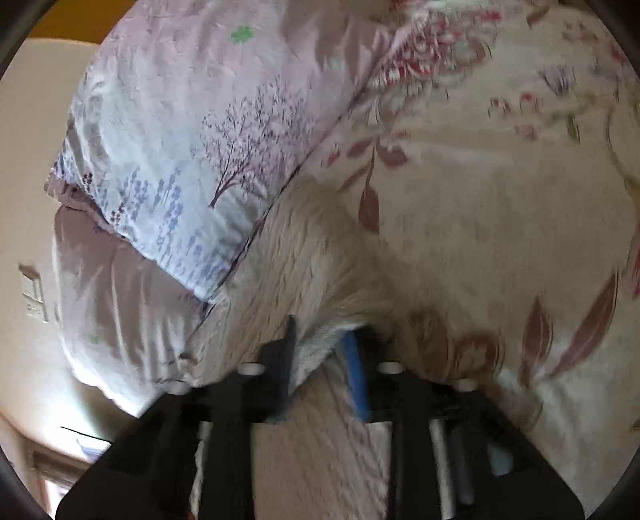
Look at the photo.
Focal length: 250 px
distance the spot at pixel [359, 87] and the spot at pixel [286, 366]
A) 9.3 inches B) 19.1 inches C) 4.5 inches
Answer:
A
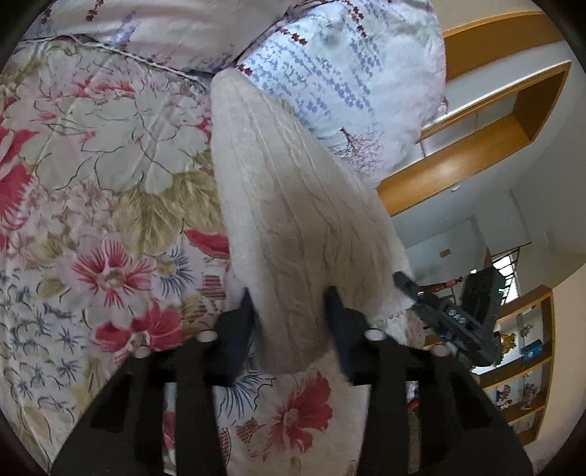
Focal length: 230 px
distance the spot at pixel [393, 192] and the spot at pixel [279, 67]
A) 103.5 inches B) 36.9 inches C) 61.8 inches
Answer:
C
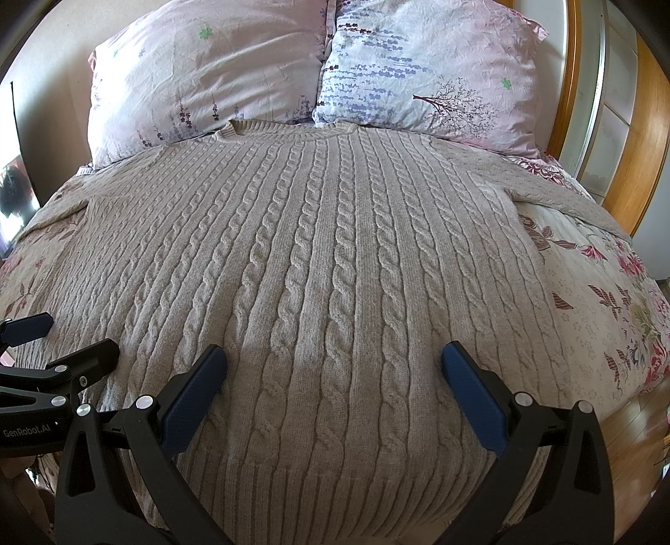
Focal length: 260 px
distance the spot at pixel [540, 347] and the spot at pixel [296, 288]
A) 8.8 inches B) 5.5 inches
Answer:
B
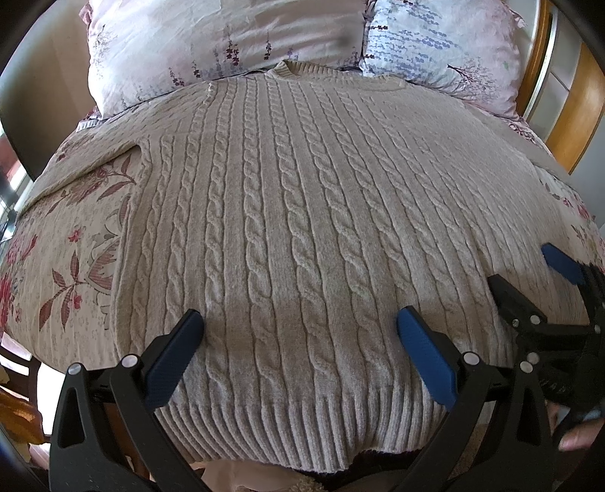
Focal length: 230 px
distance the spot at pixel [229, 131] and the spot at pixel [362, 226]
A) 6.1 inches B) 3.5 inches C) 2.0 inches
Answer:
A
